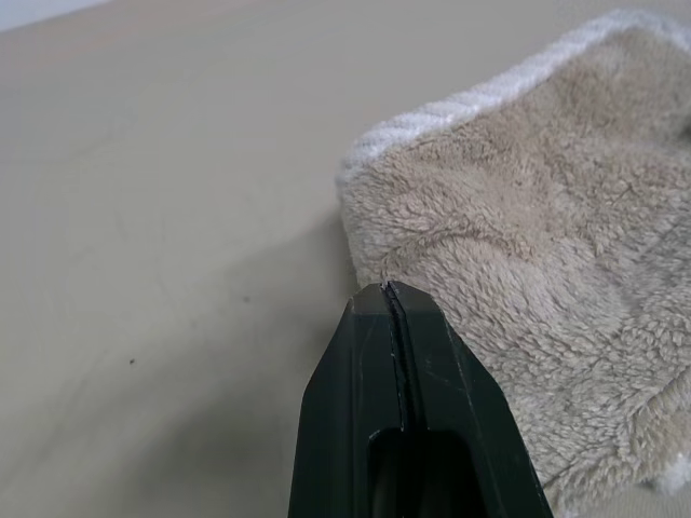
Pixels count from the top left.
**Question:** Identify the one closer to the camera: pixel (184,270) or pixel (529,477).
**Answer:** Pixel (529,477) is closest.

**Question:** Can you tell how far pixel (443,362) is from the camera?
**Answer:** Depth: 7 centimetres.

**Question:** Depth estimate for pixel (605,65), please.
**Answer:** 13 centimetres from the camera.

**Question:** What's the depth of pixel (615,153) in this frame?
**Answer:** Roughly 12 centimetres.

**Question:** How far away does pixel (473,107) sit from the point where this was shot?
**Answer:** Close to 12 centimetres.

**Question:** What is the true 3D distance from pixel (605,65) to pixel (529,477)?
**Answer:** I get 13 centimetres.

**Question:** Estimate the distance between the camera and pixel (242,451).
**Answer:** I'd say 11 centimetres.

